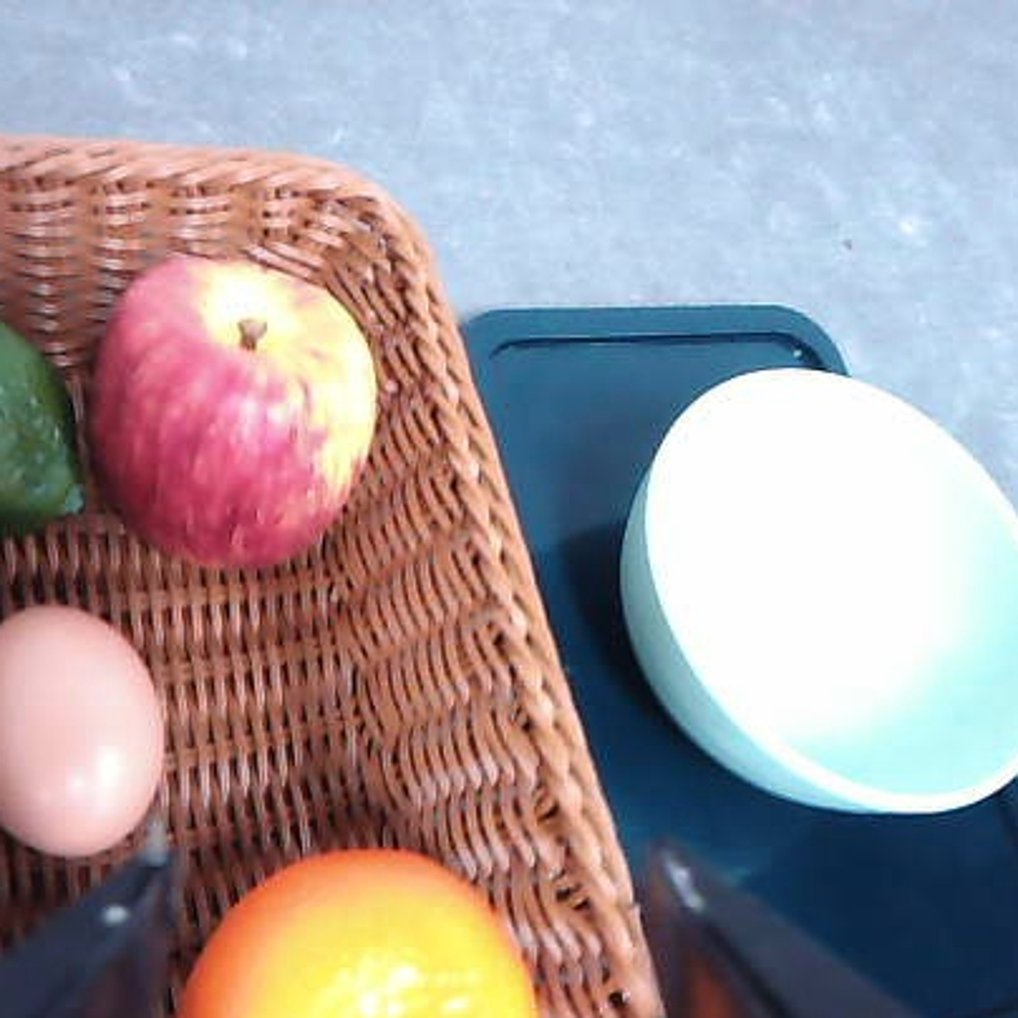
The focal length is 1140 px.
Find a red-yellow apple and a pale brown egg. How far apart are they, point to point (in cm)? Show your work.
Red-yellow apple: at (233, 409), depth ≈ 26.3 cm
Pale brown egg: at (61, 704), depth ≈ 25.4 cm
Difference across the image ≈ 7.6 cm
Depth difference = 26.3 - 25.4 = 0.9 cm
Straight-line distance = √(difference across the image² + depth difference²) = √(7.6² + 0.9²) = 7.7 cm
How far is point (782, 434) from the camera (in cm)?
37.2
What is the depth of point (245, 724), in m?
0.31
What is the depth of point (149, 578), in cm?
31.4
